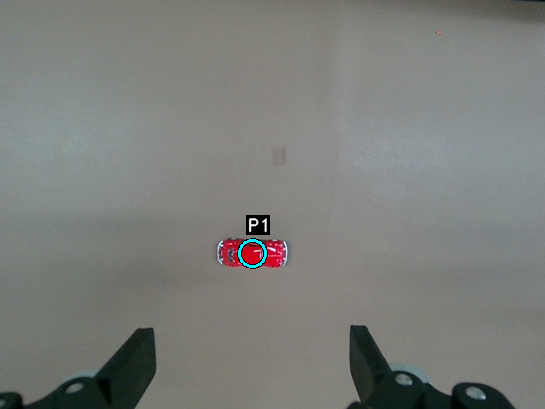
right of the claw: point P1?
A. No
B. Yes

A

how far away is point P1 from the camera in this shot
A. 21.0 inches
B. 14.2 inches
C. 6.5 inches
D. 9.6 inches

A

